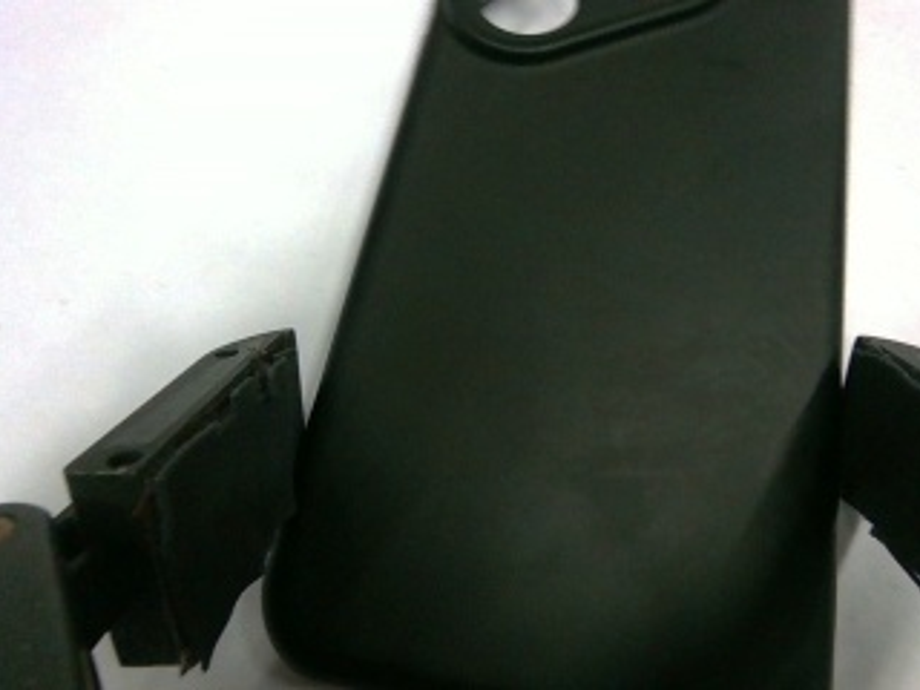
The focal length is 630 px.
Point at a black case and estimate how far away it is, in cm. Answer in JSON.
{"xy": [559, 530], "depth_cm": 8.4}
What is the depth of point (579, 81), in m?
0.105
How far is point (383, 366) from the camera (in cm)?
9.1
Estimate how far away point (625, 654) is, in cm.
7.9
